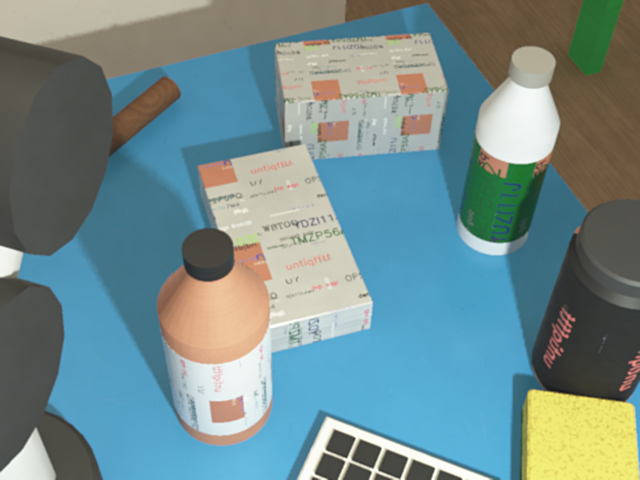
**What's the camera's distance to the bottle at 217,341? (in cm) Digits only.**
57.4

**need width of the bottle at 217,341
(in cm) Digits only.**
6.7

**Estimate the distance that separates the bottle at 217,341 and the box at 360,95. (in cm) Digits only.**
30.3

